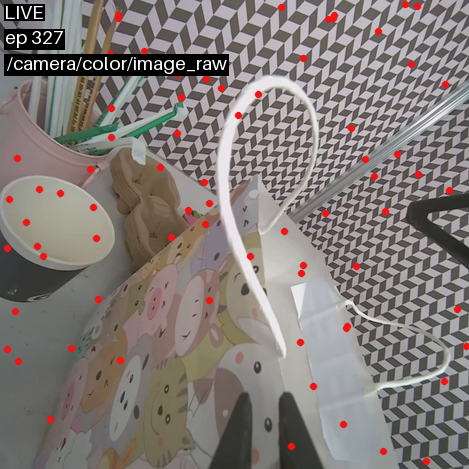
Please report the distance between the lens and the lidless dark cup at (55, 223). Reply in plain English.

The lidless dark cup at (55, 223) lies at roughly 26.9 centimeters from the camera.

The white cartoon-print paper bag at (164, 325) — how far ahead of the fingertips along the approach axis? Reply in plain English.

Along the tool axis, the white cartoon-print paper bag at (164, 325) sits beyond the tool tip by 8.2 centimeters.

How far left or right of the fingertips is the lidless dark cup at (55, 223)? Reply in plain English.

Seen from the wrist camera, the lidless dark cup at (55, 223) is offset from the fingertips by 20.8 centimeters left.

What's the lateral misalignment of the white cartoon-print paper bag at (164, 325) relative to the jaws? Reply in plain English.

Lining my fingers up with the white cartoon-print paper bag at (164, 325) takes a sideways move of 6.5 centimeters left.

